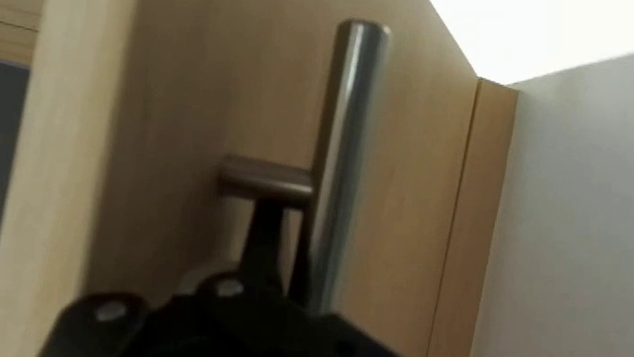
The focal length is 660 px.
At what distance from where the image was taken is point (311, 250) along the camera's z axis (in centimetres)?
14.6

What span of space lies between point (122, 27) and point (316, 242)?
60 millimetres

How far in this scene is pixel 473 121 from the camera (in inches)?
19.34

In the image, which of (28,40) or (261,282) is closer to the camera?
(261,282)

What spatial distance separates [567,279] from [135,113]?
42.1cm

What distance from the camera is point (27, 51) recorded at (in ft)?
1.000

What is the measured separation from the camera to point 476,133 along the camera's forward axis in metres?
0.495

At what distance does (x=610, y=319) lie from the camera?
446 mm

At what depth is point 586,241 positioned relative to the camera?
1.544 ft

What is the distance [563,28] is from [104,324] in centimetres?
48.8

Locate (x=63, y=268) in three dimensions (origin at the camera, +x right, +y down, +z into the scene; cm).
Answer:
(-4.6, 1.6, 12.3)

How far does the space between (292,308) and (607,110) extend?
1.421 ft

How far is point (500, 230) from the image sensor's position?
52.9 centimetres

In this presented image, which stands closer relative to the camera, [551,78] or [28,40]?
[28,40]

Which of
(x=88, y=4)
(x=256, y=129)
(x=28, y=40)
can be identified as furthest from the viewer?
(x=28, y=40)

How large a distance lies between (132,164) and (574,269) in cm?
41.7

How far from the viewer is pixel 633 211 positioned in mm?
447

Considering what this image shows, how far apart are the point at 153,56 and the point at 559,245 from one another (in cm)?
42.4

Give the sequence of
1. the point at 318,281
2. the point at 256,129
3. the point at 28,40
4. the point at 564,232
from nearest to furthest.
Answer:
the point at 318,281
the point at 256,129
the point at 28,40
the point at 564,232

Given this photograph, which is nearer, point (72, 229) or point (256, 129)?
point (72, 229)

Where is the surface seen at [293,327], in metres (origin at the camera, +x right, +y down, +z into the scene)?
(-0.003, 0.022, 0.098)

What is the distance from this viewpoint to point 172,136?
0.451ft

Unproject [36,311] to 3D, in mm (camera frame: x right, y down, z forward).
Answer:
(-52, 25, 126)
